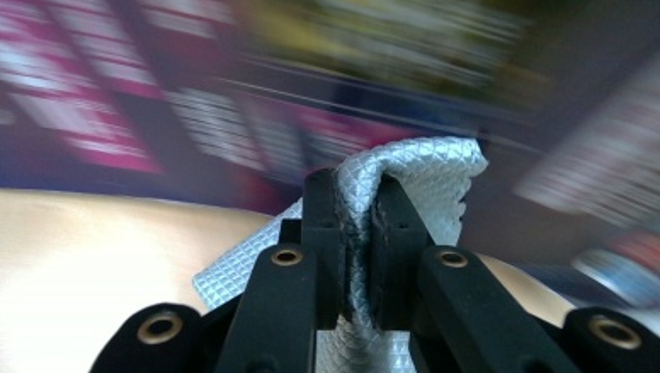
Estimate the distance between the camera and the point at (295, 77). approx. 113 millimetres
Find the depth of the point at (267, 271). approx. 65 millimetres
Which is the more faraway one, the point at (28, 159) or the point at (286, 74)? the point at (28, 159)
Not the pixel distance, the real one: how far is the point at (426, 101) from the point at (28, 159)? approx. 148 millimetres
